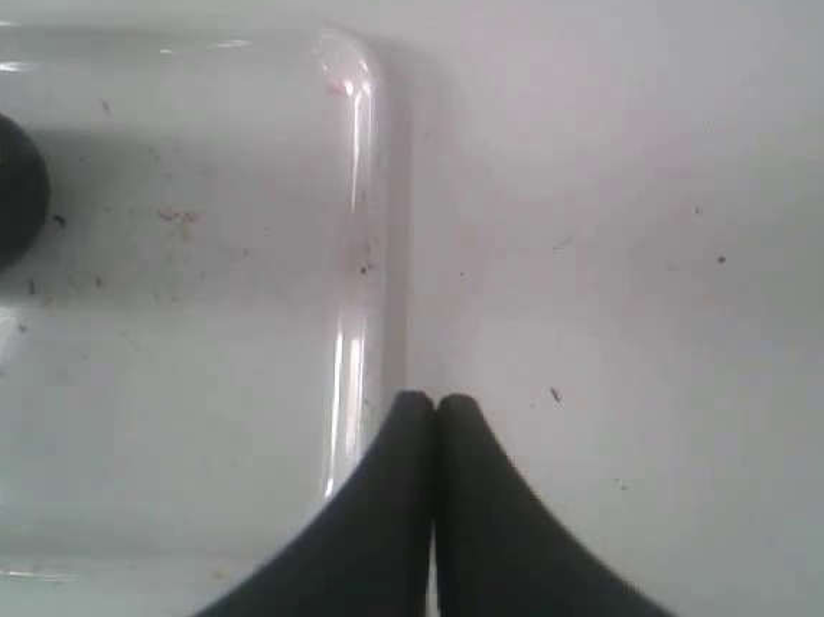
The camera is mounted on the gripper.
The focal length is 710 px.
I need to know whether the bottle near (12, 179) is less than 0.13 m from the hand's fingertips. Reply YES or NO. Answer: NO
